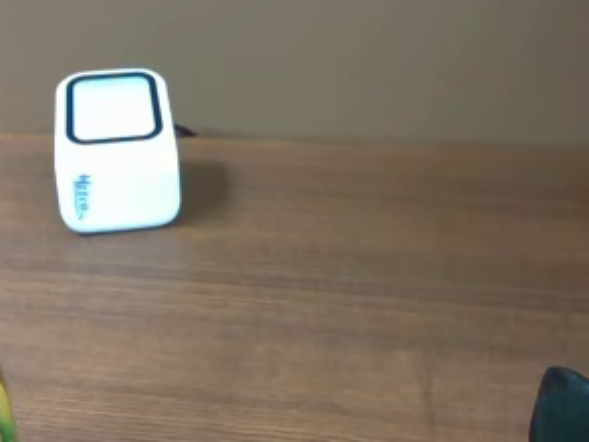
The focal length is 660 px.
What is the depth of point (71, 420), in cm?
33.1
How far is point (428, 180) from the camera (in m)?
0.555
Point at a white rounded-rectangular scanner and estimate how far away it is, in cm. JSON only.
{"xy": [113, 126], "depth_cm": 49.9}
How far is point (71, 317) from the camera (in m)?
0.405
